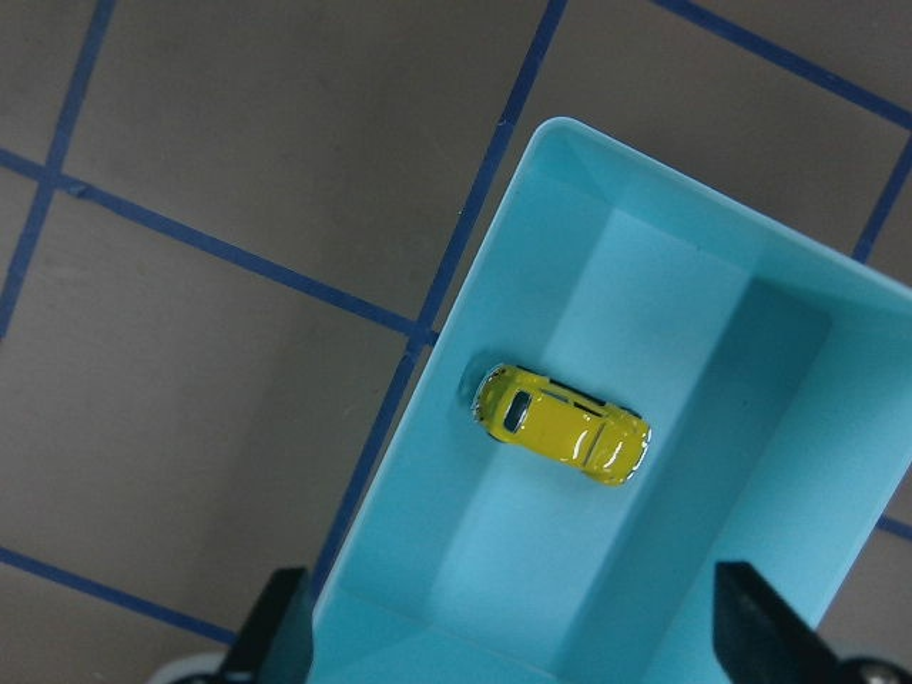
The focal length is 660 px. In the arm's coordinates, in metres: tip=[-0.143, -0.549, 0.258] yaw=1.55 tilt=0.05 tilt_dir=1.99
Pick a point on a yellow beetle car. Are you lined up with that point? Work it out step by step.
Yellow beetle car: pixel (527, 409)
Going straight down, the gripper lands at: (461, 397)
Offset right in the picture: about 0.037 m
Offset up in the picture: about -0.002 m
Picture right, in the arm's axes = (cos(yaw), sin(yaw)) = (cos(1.55), sin(1.55)) = (0.021, 1.000)
Picture up, in the arm's axes = (-sin(yaw), cos(yaw)) = (-1.000, 0.021)
Move = offset right * picture right + offset up * picture up = 0.037 * (0.021, 1.000) + (-0.002) * (-1.000, 0.021) = (0.003, 0.037) m
New position = tip + move = (-0.143, -0.549) + (0.003, 0.037) = (-0.140, -0.512) m
Distance to move = sqrt(0.003^2 + 0.037^2) = 0.037 m
Lined up (within 0.02 m)? 0.037 >= 0.02, so no
